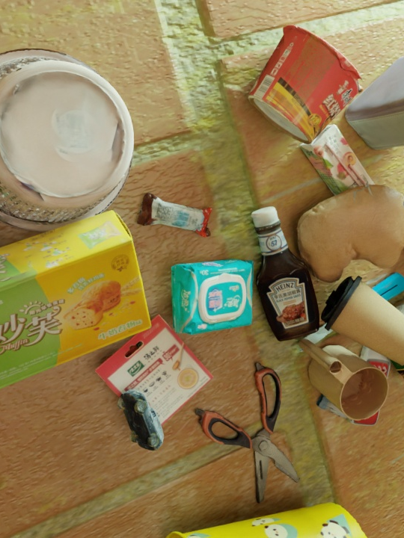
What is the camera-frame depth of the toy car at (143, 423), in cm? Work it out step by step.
Edges: (130, 389), (153, 450)
Physical size across the line of sight: about 8.6 cm
Size in pixels = sqrt((153 - 130)^2 + (450 - 389)^2) = 65 px
Focal length: about 690 px
Distance from the camera = focal length * physical size / size in pixels = 690 * 8.6 / 65 = 91.3 cm
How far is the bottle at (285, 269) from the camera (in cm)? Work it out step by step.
Edges: (268, 206), (296, 338)
Physical size across the line of sight: about 19.7 cm
Size in pixels = sqrt((296 - 268)^2 + (338 - 206)^2) = 135 px
Distance from the camera = focal length * physical size / size in pixels = 690 * 19.7 / 135 = 100.7 cm
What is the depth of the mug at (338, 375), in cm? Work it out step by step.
Edges: (299, 341), (386, 397)
Physical size across the line of sight: about 15.5 cm
Size in pixels = sqrt((386 - 299)^2 + (397 - 341)^2) = 103 px
Distance from the camera = focal length * physical size / size in pixels = 690 * 15.5 / 103 = 103.8 cm
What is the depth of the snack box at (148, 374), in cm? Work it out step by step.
Edges: (118, 395), (182, 340)
Physical size across the line of sight: about 11.6 cm
Size in pixels = sqrt((182 - 118)^2 + (395 - 340)^2) = 84 px
Distance from the camera = focal length * physical size / size in pixels = 690 * 11.6 / 84 = 95.3 cm
